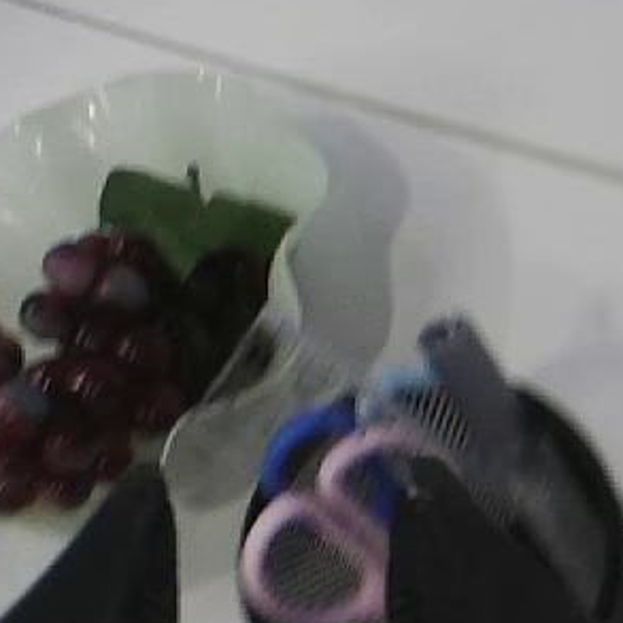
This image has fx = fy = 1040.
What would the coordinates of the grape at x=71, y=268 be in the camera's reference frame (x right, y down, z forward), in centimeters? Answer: [-6.9, -0.1, 33.8]
